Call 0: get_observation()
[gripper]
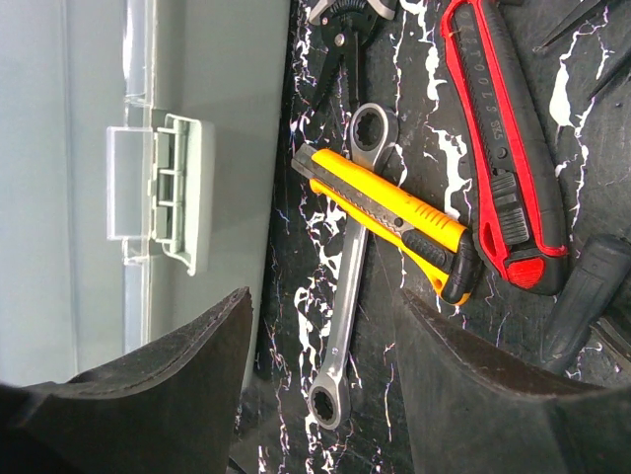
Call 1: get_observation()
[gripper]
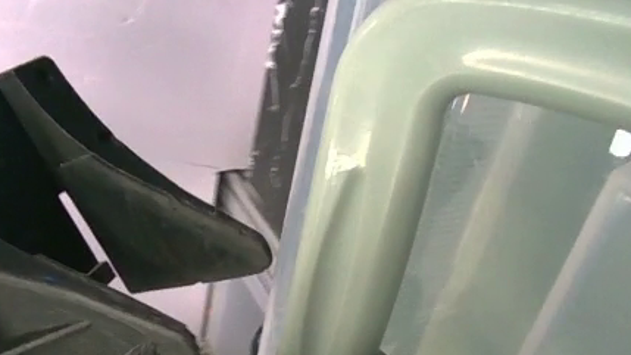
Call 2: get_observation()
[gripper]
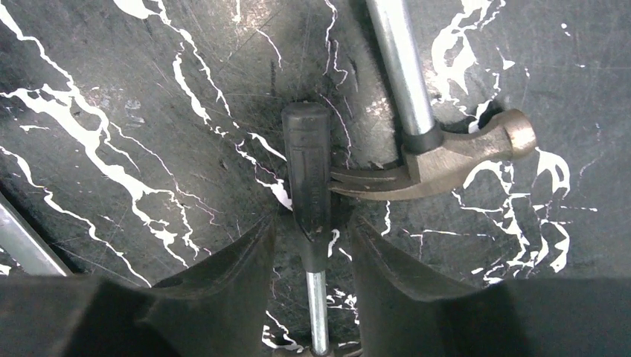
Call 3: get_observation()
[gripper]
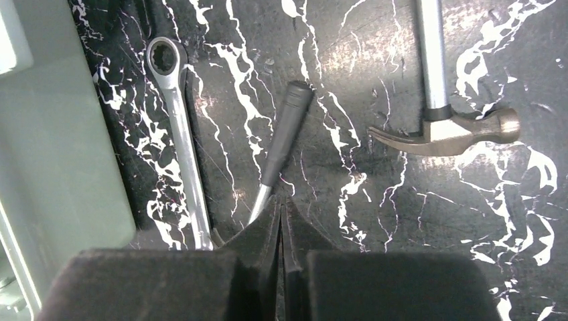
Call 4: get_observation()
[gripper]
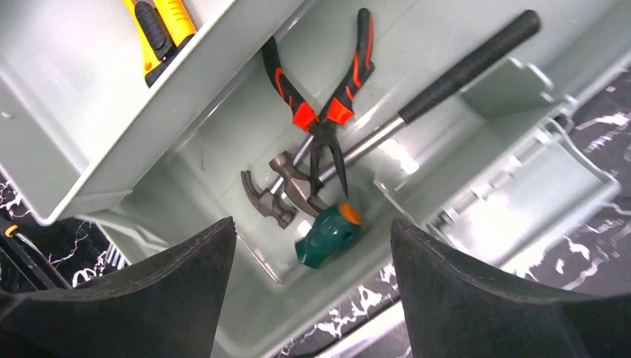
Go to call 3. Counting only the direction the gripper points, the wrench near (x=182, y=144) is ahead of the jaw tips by 0.09 m.
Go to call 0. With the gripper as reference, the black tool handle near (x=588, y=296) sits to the right.
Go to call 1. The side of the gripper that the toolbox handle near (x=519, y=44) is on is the right.
